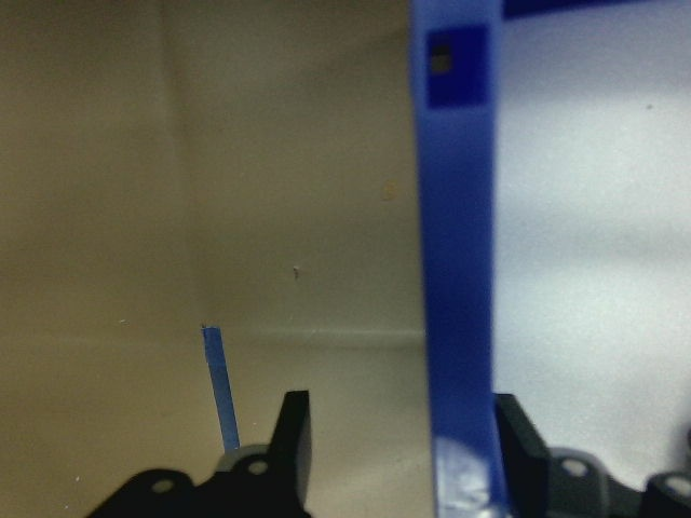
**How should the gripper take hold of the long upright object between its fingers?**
The gripper should close evenly on both sides of the object with moderate force and keep it upright to prevent slipping.

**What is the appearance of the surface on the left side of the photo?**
The surface on the left is a plain tan or brownish sheet with faint creases and a few small specks.

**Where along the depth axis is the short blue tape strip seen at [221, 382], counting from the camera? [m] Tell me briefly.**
0.263 meters from the camera.

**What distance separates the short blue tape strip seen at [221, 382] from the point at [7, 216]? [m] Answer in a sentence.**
It comes to 0.135 meters.

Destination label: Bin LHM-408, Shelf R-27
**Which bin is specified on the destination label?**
The destination label specifies bin LHM-408.

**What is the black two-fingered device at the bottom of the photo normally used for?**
Grasping and holding objects

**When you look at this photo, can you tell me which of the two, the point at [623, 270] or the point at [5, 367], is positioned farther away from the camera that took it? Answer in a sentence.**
The point at [5, 367] is more distant.

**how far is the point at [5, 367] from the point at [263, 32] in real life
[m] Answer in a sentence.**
That's roughly 0.236 meters.

